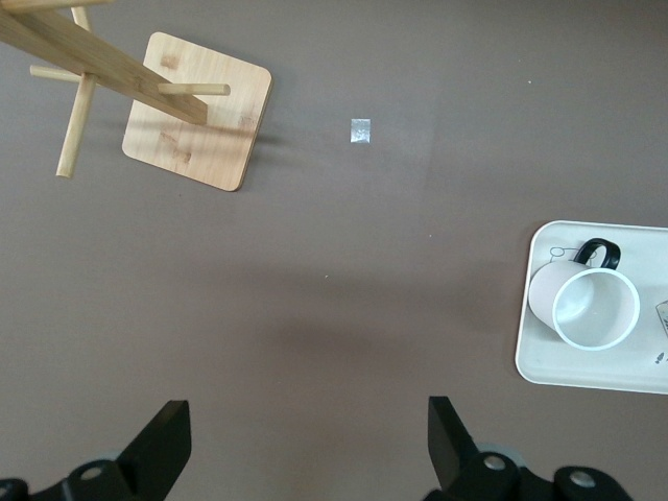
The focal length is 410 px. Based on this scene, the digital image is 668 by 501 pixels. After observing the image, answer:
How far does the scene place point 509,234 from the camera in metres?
0.52

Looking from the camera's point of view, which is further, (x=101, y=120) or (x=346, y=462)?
(x=346, y=462)

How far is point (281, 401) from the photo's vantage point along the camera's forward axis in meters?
0.57

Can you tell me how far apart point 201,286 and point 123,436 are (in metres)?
0.26

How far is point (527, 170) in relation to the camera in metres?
0.51

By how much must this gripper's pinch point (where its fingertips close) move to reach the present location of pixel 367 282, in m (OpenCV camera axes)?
(0.051, -0.026, 0.376)

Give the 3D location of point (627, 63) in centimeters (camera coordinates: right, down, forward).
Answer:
(35.2, -23.3, 48.7)

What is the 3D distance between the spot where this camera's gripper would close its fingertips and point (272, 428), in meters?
0.46

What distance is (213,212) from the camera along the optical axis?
536 millimetres

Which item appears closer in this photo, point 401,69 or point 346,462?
point 401,69

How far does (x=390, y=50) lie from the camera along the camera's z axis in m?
0.50

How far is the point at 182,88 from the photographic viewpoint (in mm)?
371

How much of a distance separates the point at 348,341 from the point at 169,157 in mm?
338

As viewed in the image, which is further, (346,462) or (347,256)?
(346,462)

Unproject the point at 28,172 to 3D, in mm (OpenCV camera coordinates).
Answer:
(-416, -111, 541)

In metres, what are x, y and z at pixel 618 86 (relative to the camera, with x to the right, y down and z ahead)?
(0.345, -0.207, 0.491)

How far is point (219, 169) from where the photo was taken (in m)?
0.52

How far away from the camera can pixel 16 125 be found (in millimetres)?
532

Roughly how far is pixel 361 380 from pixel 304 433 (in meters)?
0.12

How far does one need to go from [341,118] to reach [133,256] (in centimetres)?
33.6

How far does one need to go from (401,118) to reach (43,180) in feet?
1.59

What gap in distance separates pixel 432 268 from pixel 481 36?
11.55 inches

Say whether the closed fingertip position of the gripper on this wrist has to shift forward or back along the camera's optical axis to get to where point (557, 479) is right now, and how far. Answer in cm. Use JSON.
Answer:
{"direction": "back", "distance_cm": 6.7}

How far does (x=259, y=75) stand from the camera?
497 millimetres

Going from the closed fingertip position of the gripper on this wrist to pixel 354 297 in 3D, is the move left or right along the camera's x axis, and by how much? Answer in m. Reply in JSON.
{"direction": "right", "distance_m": 0.033}
